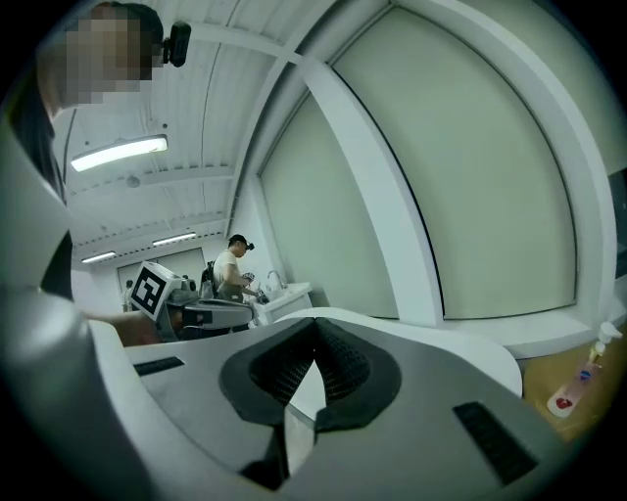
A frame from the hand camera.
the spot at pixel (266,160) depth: 191 centimetres
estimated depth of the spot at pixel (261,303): 127 centimetres
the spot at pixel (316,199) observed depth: 133 centimetres
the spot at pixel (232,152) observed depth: 189 centimetres
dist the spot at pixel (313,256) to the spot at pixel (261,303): 70 centimetres
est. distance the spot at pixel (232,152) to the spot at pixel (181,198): 158 centimetres
